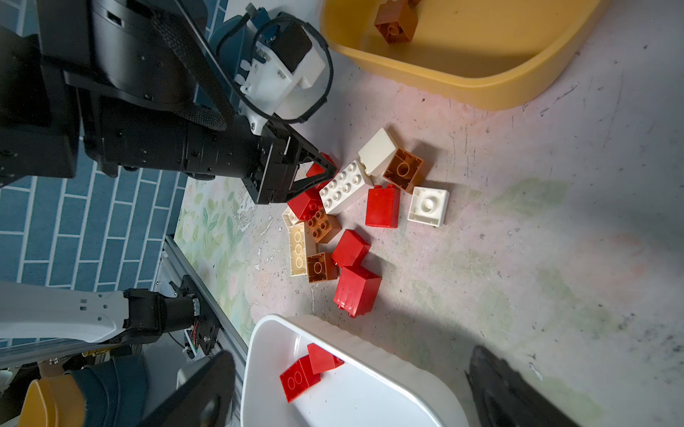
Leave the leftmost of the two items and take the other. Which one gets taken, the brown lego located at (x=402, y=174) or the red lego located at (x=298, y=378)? the brown lego
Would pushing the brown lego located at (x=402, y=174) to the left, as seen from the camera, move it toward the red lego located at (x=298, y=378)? yes
